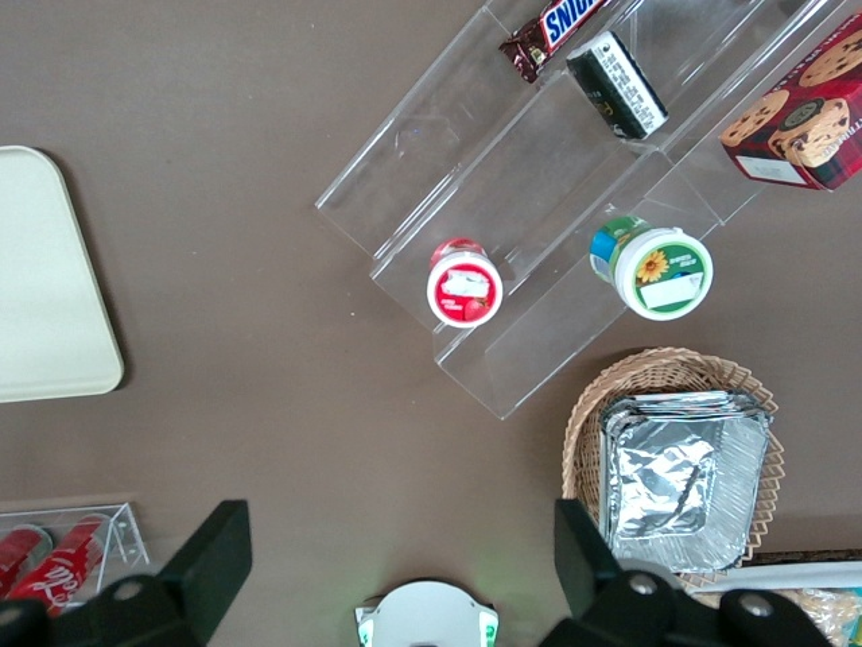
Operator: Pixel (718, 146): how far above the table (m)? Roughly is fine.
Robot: 0.15
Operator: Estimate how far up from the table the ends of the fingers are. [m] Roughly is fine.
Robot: 0.41
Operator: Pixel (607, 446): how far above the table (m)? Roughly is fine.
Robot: 0.08
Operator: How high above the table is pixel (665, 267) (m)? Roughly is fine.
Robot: 0.23
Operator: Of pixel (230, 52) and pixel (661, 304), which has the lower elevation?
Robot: pixel (230, 52)
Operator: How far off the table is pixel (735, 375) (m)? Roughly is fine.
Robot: 0.05
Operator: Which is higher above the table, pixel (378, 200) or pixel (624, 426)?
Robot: pixel (624, 426)
